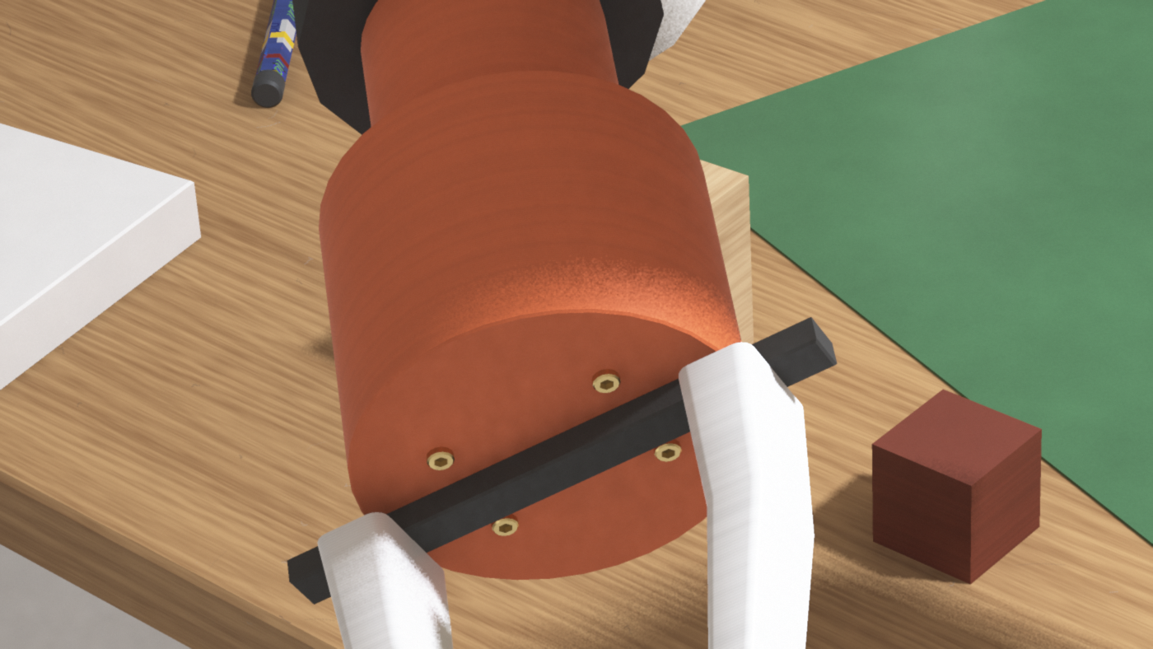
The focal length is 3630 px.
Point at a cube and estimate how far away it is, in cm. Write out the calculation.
Pixel: (956, 485)
Edge pixels: (923, 563), (987, 407)
Size in pixels = sqrt((987 - 923)**2 + (563 - 407)**2) = 169 px
True size ~ 4.6 cm
Distance = focal length * true size / size in pixels = 3630 * 4.6 / 169 = 98.8 cm
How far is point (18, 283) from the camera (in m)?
1.099
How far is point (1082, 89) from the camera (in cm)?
120.7
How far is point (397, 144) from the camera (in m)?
0.662
